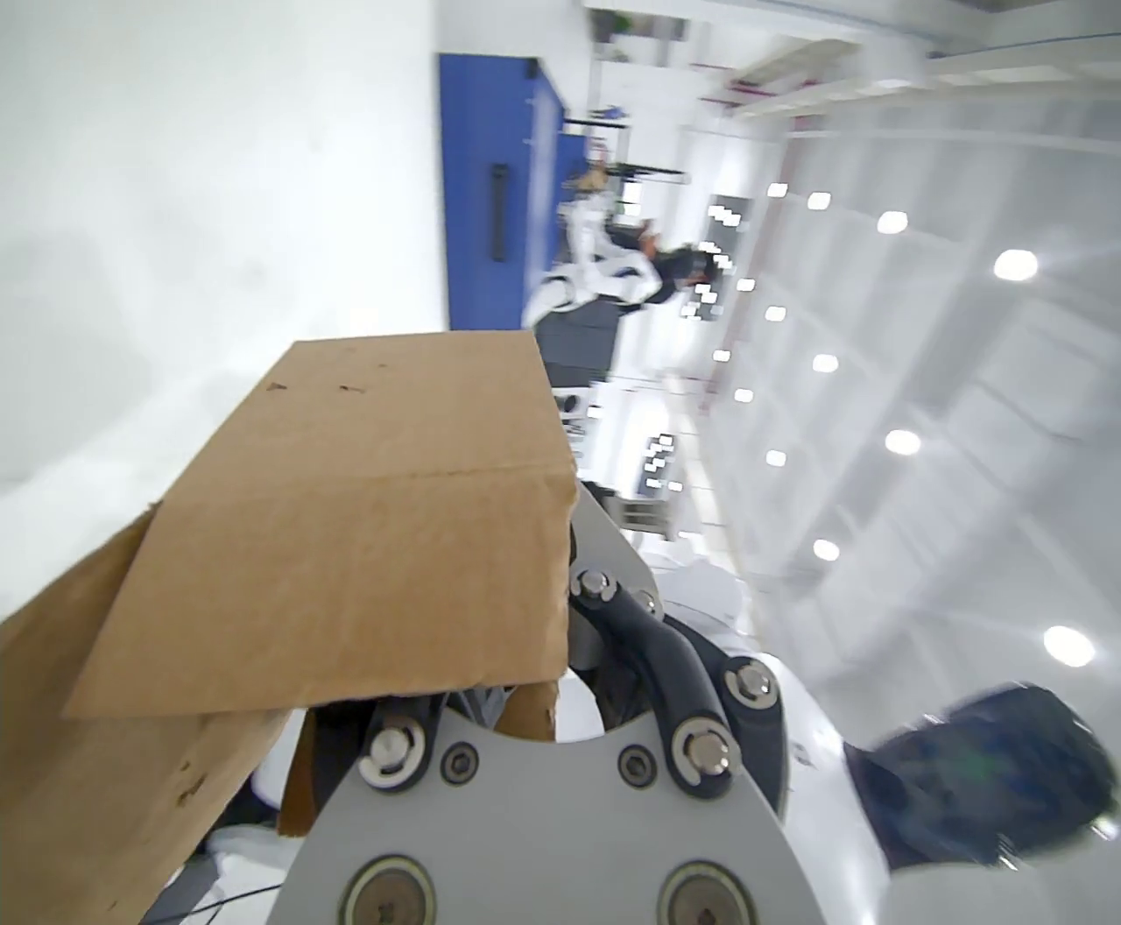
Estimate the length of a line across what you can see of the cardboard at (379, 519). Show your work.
Actual size ≈ 6.7 cm
Edges: (147, 535), (572, 506)
Apparent size = √((572 − 147)² + (535 − 506)²) = 426 px
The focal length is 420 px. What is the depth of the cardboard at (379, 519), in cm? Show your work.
Distance = focal length × actual size / apparent size = 420 × 6.7 / 426 = 6.6 cm
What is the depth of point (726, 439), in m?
8.409
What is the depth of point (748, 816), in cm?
5.1
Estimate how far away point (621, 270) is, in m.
2.334
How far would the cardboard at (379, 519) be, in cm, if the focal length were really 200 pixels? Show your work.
Distance = focal length × actual size / apparent size = 200 × 6.7 / 426 = 3.1 cm
